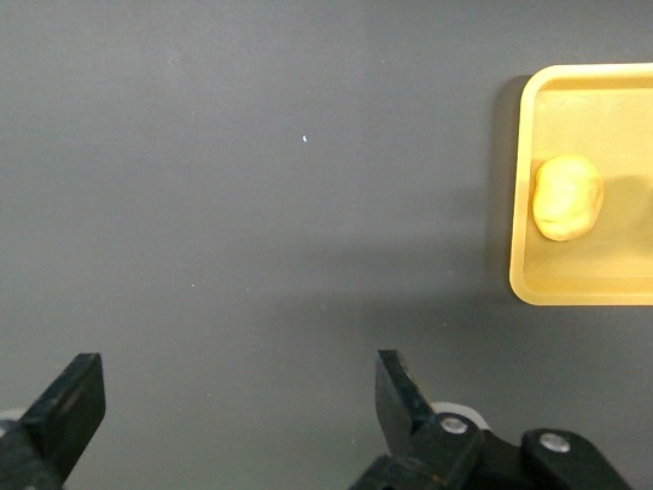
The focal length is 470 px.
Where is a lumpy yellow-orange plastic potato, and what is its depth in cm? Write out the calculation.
Position in the image: (569, 197)
Edges: (567, 155), (567, 239)
Size in the image = 239 - 155 = 84 px
True size ≈ 8.9 cm
Distance from the camera = focal length * true size / size in the image = 470 * 8.9 / 84 = 49.8 cm
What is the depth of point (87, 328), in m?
0.585
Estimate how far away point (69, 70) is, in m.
0.535
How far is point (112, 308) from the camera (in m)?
0.579
